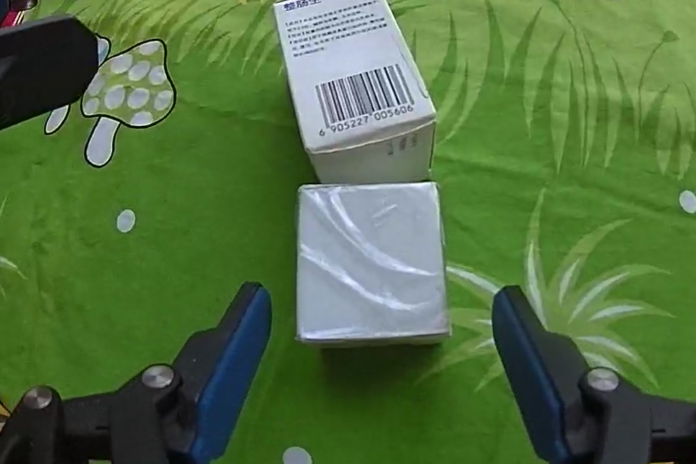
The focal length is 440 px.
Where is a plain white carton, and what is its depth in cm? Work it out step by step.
Pixel: (369, 267)
Edges: (370, 185), (373, 341)
Span in pixels = √((373 − 370)² + (341 − 185)²) = 156 px
Actual span ≈ 4.2 cm
Depth = focal length × actual span / span in pixels = 440 × 4.2 / 156 = 11.8 cm
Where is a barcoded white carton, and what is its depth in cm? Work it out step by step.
Pixel: (366, 114)
Edges: (293, 103), (419, 73)
Span in pixels = √((419 − 293)² + (103 − 73)²) = 130 px
Actual span ≈ 3.9 cm
Depth = focal length × actual span / span in pixels = 440 × 3.9 / 130 = 13.2 cm
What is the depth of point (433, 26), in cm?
19.4
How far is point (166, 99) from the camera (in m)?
0.180
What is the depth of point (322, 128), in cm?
12.5
